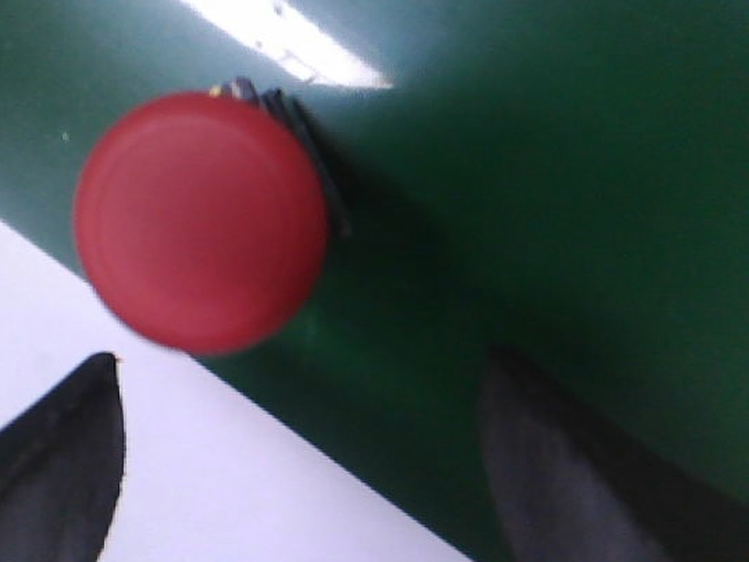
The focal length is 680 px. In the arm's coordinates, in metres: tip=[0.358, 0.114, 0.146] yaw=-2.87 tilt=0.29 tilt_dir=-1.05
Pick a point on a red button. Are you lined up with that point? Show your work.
Red button: at (200, 226)
Where the gripper would land: (332, 319)
Gap right in the image ≈ -0.016 m
Gap up in the image ≈ 0.031 m
Image right, in the arm's axes = (cos(yaw), sin(yaw)) = (cos(-2.87), sin(-2.87)) = (-0.963, -0.268)
Image up, in the arm's axes = (-sin(yaw), cos(yaw)) = (0.268, -0.963)
Move = gap right · image right + gap up · image up = -0.016 · (-0.963, -0.268) + 0.031 · (0.268, -0.963) = (0.024, -0.026) m
Target = tip + move = (0.358, 0.114) + (0.024, -0.026) = (0.382, 0.088) m
Distance to move = √(0.024² + (-0.026)²) = 0.035 m
Lined up (within 0.02 m)? 0.035 ≥ 0.02, so no
